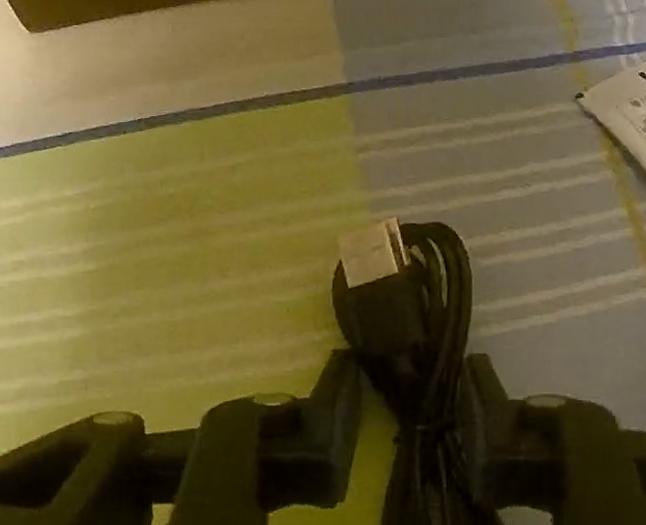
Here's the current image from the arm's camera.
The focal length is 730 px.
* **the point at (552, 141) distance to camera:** 19.3 cm.
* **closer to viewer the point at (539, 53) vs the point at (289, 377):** The point at (289, 377).
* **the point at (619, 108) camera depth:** 19.4 cm.
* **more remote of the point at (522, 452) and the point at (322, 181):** The point at (322, 181).
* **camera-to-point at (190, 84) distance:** 20.3 cm.
